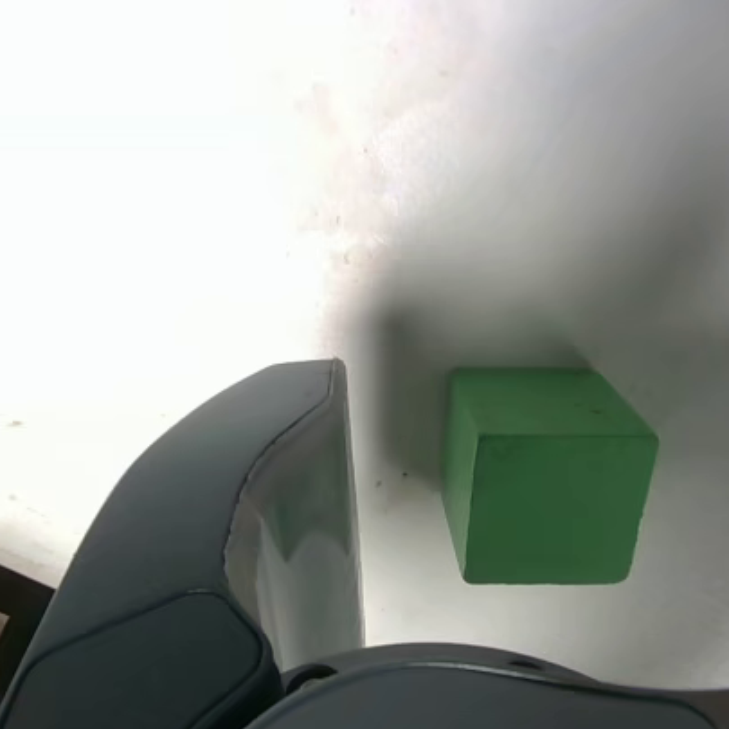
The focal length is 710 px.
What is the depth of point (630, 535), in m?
0.162
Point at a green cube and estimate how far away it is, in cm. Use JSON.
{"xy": [549, 458], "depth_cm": 15.4}
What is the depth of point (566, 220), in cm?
17.0
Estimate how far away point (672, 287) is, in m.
0.177
